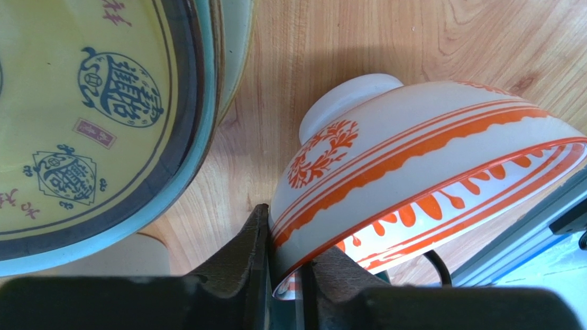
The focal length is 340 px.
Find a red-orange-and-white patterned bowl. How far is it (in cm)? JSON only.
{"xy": [422, 156], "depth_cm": 8.0}
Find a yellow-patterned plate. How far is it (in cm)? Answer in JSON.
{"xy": [80, 92], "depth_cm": 9.1}
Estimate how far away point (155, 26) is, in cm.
7.5
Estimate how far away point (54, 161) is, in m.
0.107
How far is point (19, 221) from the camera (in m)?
0.116
